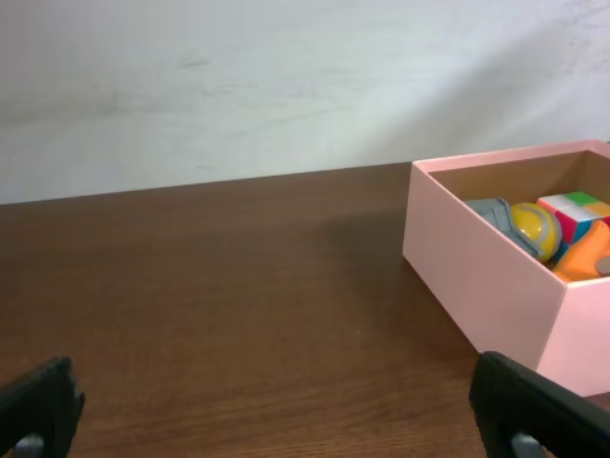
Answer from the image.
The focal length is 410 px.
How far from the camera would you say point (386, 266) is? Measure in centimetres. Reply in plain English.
The camera is separated from point (386, 266) by 42.2 cm.
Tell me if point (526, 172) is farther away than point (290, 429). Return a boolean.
true
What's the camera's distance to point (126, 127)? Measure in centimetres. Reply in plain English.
The distance between the camera and point (126, 127) comes out to 56.5 cm.
